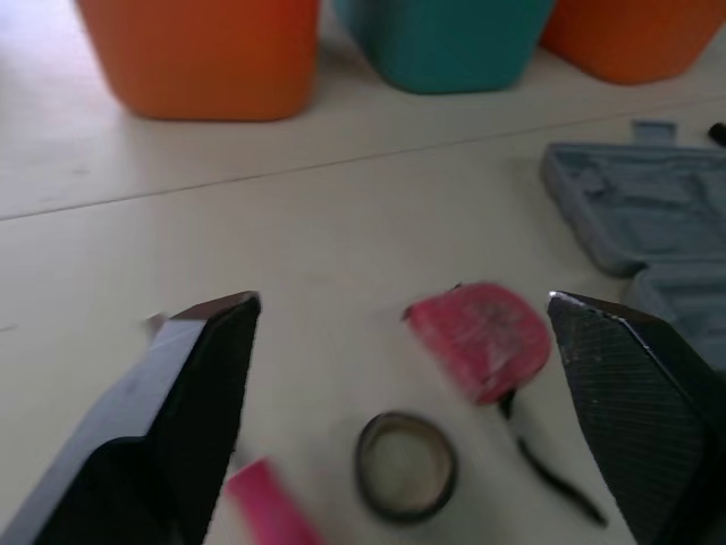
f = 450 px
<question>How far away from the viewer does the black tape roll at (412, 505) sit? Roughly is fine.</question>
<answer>approximately 17 centimeters</answer>
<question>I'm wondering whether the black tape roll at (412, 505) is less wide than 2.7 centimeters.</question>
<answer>no</answer>
